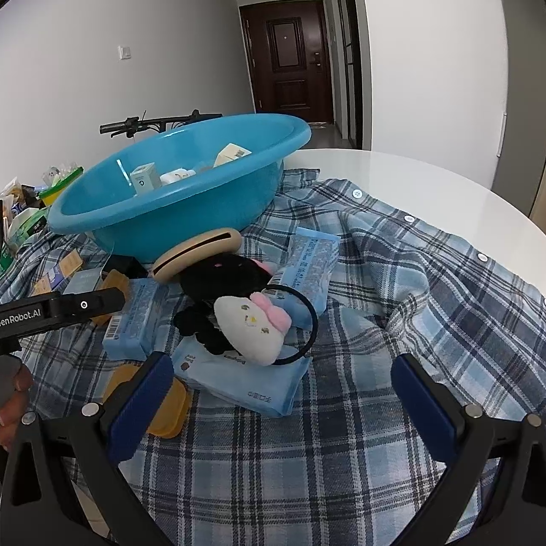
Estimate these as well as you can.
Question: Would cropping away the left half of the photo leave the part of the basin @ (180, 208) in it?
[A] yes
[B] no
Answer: [B] no

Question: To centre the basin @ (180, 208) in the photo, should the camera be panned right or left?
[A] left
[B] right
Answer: [A] left

